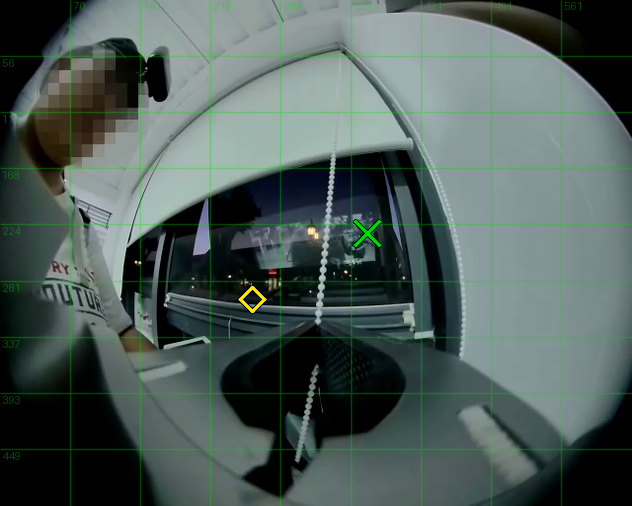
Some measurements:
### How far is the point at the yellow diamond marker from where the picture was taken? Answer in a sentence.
The photo places the point at the yellow diamond marker at a depth of 332 mm.

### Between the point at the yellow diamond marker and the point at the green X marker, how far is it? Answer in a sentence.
As the crow flies, the point at the green X marker to the point at the yellow diamond marker is 303 mm.

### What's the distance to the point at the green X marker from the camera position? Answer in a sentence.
The photo places the point at the green X marker at a depth of 288 mm.

